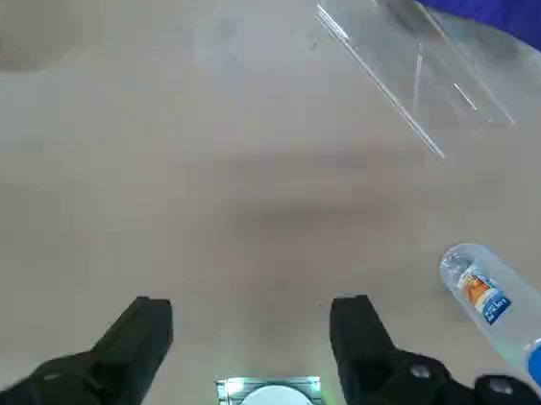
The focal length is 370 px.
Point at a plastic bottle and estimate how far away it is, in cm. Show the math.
Position in the image: (526, 327)
Endpoints: (491, 344), (540, 294)
Apparent size = sqrt((540 - 491)**2 + (344 - 294)**2) = 70 px
Actual size ~ 8.9 cm
Distance = focal length * actual size / apparent size = 370 * 8.9 / 70 = 47.0 cm
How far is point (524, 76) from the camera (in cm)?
53.8
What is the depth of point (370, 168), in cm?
58.4
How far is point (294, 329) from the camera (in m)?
0.667
